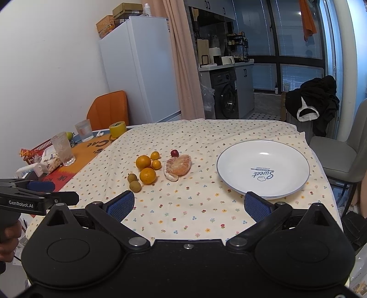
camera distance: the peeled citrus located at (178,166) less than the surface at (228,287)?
No
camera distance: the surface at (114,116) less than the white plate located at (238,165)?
No
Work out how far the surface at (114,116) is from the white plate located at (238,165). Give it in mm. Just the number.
1180
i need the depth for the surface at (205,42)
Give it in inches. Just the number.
64.5
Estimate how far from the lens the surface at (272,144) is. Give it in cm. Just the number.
40.5
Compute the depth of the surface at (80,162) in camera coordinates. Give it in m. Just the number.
0.577
